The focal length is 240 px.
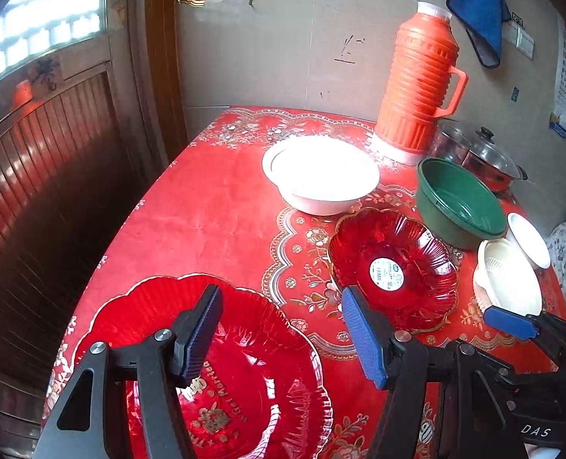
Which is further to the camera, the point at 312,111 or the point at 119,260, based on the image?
the point at 312,111

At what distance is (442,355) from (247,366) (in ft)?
0.522

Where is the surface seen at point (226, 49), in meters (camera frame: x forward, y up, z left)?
(0.481, 0.479, 0.147)

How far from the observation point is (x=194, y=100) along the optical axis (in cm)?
59.9

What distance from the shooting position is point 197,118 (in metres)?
0.643

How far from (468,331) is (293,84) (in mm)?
639

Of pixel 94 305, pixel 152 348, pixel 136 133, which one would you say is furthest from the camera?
pixel 136 133

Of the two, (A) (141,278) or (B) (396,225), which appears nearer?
(A) (141,278)

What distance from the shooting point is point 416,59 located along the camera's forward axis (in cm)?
28.0

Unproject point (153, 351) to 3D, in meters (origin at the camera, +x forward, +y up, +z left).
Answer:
(0.063, -0.041, 0.043)

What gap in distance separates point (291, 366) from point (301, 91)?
2.028 ft

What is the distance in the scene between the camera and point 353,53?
0.452m

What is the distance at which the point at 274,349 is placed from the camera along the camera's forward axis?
16.4 centimetres

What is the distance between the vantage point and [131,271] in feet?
0.753

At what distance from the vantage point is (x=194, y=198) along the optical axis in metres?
0.316

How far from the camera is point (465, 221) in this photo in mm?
227

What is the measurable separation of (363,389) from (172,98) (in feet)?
2.493

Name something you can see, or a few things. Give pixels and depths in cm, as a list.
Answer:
- large red plate (223, 385): 16.1 cm
